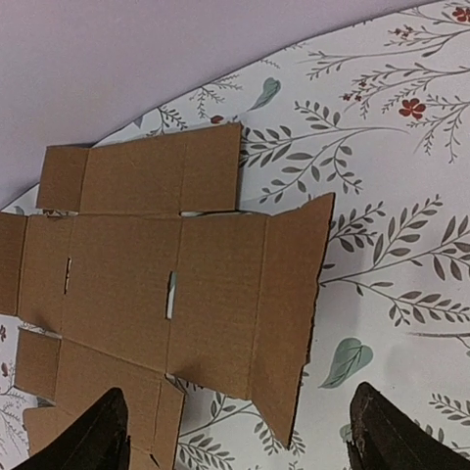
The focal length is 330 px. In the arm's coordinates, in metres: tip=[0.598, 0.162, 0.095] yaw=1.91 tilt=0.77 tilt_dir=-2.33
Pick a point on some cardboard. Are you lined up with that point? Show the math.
Cardboard: at (88, 276)
Where the gripper would land if lowered straight down: (272, 383)
Gap right in the picture ~ -0.157 m
Gap up in the picture ~ 0.054 m
Picture right, in the arm's axes = (cos(yaw), sin(yaw)) = (cos(1.91), sin(1.91)) = (-0.333, 0.943)
Picture up, in the arm's axes = (-sin(yaw), cos(yaw)) = (-0.943, -0.333)
Move = gap right * picture right + gap up * picture up = -0.157 * (-0.333, 0.943) + 0.054 * (-0.943, -0.333) = (0.001, -0.166) m
Goal = tip + move = (0.598, 0.162) + (0.001, -0.166) = (0.599, -0.004) m
Length of the move = sqrt(0.001**2 + (-0.166)**2) = 0.166 m
Lined up (within 0.02 m)? 0.166 >= 0.02, so no
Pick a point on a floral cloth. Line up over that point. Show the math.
Floral cloth: at (407, 113)
Where the gripper would land if lowered straight down: (272, 383)
Gap right in the picture ~ 0.074 m
Gap up in the picture ~ 0.133 m
Picture right, in the arm's axes = (cos(yaw), sin(yaw)) = (cos(1.91), sin(1.91)) = (-0.333, 0.943)
Picture up, in the arm's axes = (-sin(yaw), cos(yaw)) = (-0.943, -0.333)
Move = gap right * picture right + gap up * picture up = 0.074 * (-0.333, 0.943) + 0.133 * (-0.943, -0.333) = (-0.150, 0.025) m
Goal = tip + move = (0.598, 0.162) + (-0.150, 0.025) = (0.448, 0.187) m
Length of the move = sqrt((-0.150)**2 + 0.025**2) = 0.152 m
Lined up before the move (within 0.02 m)? 0.152 >= 0.02, so no
